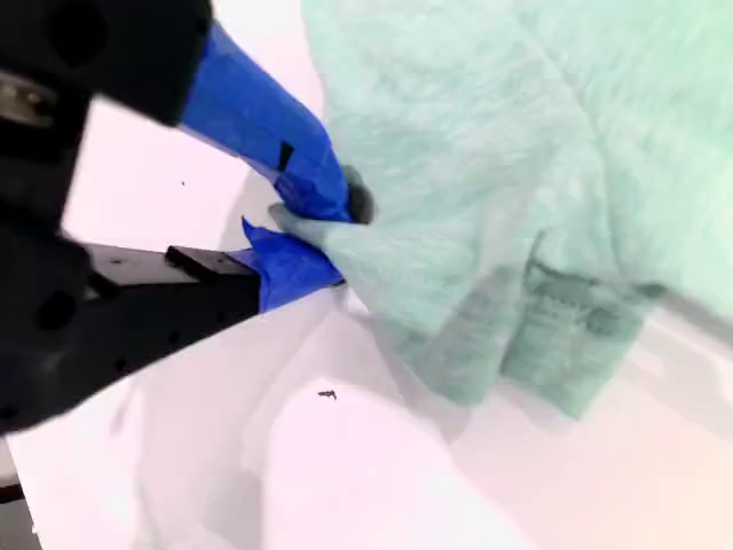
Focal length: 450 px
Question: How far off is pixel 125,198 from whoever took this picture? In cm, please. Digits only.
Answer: 21.6

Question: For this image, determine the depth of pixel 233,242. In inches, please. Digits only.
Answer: 6.2

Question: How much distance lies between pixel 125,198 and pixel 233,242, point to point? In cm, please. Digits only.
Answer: 9.4

